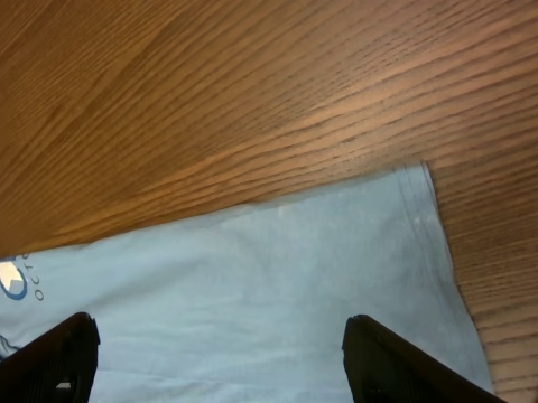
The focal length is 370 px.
Input: Fingertips to the cloth at pixel <221, 292>: how far? Measure in cm. Just the number.
Output: 22.3
